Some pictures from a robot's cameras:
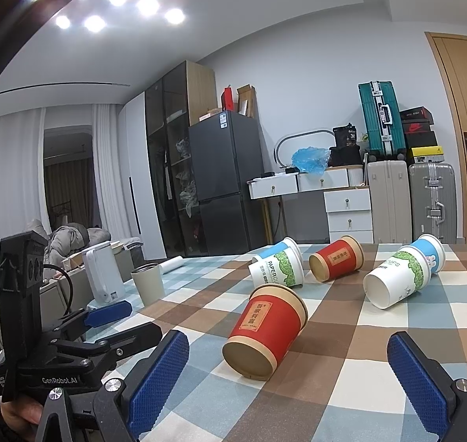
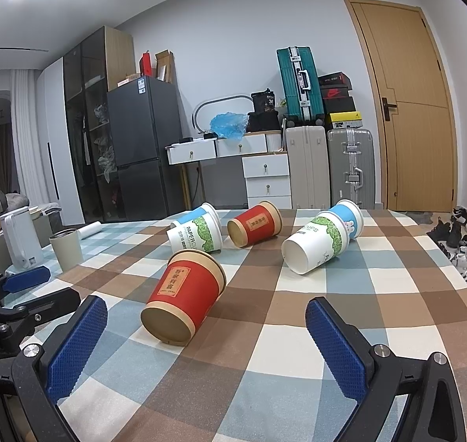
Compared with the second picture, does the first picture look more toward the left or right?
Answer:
left
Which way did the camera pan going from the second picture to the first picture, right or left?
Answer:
left
